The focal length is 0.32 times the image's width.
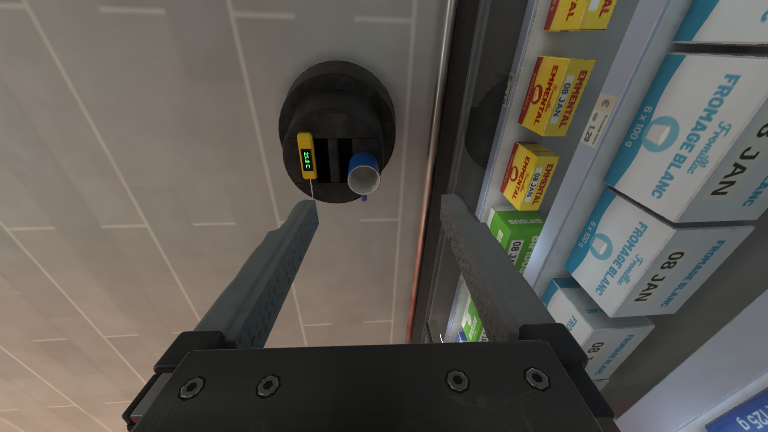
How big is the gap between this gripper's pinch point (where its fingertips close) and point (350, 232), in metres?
1.193

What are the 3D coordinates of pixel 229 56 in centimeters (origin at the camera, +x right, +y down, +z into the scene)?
(-51.7, -53.4, 90.8)

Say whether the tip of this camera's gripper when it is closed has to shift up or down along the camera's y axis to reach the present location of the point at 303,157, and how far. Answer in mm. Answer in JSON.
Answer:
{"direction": "up", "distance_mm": 143}

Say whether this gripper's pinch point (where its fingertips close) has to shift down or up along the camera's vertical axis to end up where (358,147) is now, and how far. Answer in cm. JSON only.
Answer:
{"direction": "up", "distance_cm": 17.4}

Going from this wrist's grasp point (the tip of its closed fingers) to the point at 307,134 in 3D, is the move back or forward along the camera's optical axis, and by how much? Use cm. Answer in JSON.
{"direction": "forward", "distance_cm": 49.2}

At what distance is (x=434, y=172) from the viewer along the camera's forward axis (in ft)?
3.432

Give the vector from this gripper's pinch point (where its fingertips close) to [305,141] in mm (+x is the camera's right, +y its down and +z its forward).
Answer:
(-189, -178, 496)

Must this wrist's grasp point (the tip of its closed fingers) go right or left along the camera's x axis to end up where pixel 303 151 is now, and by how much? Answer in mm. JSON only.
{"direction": "left", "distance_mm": 197}

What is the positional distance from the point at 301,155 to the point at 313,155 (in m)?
0.029

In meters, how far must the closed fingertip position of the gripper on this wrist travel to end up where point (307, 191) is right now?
0.635

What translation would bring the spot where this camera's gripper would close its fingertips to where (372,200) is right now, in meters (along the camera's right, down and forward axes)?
(-0.050, -0.068, 1.089)

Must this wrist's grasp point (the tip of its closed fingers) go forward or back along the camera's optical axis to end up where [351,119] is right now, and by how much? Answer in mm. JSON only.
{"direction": "forward", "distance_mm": 498}

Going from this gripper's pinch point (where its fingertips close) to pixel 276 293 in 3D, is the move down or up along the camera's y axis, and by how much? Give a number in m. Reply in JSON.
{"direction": "down", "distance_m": 0.034}

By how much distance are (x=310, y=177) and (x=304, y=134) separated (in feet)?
0.369

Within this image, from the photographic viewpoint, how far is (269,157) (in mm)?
1107

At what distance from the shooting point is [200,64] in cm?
91.4

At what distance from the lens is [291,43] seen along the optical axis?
2.962ft

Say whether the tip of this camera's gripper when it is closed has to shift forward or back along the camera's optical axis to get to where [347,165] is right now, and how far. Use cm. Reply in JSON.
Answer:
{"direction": "forward", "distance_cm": 76.8}

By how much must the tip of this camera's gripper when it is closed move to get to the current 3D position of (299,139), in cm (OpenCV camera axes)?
(-20.2, -18.2, 49.2)

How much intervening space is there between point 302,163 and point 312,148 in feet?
0.157
